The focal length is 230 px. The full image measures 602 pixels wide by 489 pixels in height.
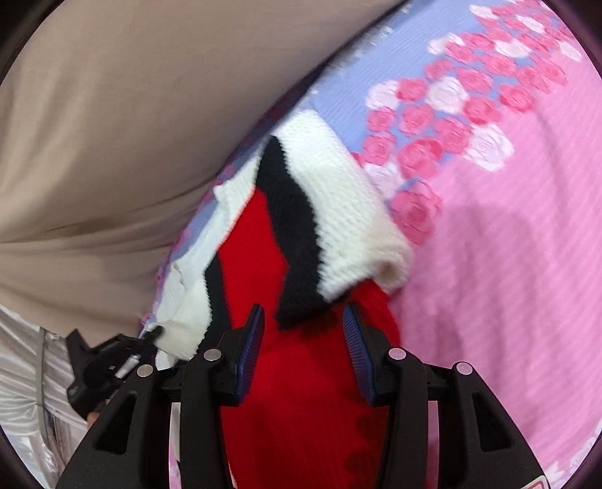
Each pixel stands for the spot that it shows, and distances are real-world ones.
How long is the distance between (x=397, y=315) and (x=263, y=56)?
31.7 centimetres

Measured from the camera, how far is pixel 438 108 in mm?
142

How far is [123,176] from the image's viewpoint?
297 millimetres

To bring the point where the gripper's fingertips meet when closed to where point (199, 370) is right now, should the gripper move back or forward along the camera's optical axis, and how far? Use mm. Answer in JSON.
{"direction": "back", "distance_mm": 61}

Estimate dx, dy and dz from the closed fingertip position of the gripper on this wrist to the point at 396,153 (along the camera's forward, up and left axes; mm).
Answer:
(39, 119, -77)

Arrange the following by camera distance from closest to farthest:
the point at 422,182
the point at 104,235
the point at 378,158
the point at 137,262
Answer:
the point at 422,182, the point at 378,158, the point at 104,235, the point at 137,262

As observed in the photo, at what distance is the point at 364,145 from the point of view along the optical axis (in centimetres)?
19.5

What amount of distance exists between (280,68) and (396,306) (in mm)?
309

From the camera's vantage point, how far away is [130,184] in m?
0.326

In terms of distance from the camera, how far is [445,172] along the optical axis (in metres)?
0.134

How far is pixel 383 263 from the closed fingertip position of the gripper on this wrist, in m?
0.056

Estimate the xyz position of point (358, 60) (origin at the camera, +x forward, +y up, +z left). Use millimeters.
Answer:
(230, 263, -77)

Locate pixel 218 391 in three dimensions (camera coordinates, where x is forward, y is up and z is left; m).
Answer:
(0.065, -0.048, 0.029)

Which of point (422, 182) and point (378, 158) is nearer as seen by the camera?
point (422, 182)

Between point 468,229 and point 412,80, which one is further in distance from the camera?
point 412,80

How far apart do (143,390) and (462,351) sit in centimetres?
15.4

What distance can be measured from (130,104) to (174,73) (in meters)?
0.075

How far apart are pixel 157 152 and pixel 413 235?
14.60 inches

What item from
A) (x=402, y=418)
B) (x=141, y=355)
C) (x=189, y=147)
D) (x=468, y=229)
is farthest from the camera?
(x=189, y=147)

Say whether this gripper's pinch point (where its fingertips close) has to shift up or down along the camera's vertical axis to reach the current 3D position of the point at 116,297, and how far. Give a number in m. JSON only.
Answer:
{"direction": "down", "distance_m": 0.121}

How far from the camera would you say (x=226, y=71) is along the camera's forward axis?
0.703 ft

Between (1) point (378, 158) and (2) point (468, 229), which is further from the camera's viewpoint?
(1) point (378, 158)

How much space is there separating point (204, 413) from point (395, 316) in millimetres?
126

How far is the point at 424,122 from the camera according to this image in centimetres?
15.1

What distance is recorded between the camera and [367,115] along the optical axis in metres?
0.199

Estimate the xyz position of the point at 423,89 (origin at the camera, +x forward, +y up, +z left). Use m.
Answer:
(0.153, 0.152, -0.114)

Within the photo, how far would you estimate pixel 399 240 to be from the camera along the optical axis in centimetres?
12.9
